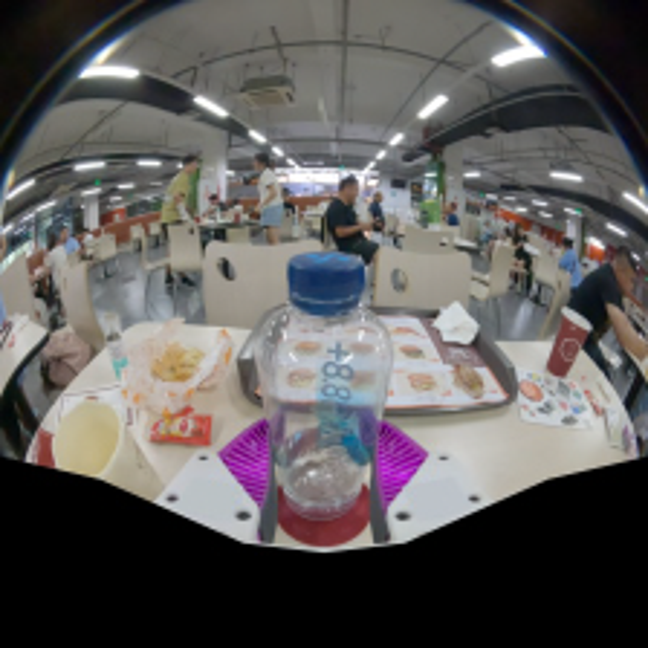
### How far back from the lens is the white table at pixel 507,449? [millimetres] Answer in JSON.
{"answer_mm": 217}

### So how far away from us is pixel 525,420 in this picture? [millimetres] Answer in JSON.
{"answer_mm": 252}

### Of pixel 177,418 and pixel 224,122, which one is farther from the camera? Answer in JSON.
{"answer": "pixel 224,122"}

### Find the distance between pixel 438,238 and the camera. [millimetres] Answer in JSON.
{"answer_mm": 1536}

